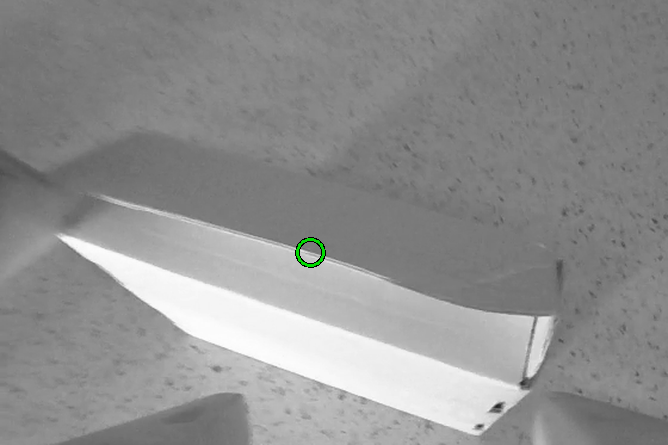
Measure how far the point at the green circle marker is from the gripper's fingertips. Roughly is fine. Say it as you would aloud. five centimetres
